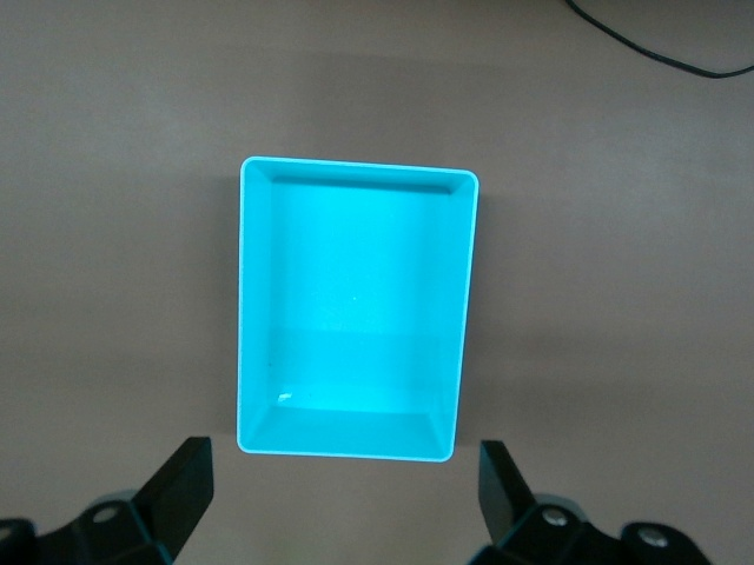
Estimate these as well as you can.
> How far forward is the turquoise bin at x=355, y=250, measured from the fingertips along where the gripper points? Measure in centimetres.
approx. 39.6 cm
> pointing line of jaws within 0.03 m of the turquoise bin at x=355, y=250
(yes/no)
no
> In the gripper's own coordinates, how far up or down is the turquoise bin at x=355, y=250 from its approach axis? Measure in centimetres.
up: 5.6 cm
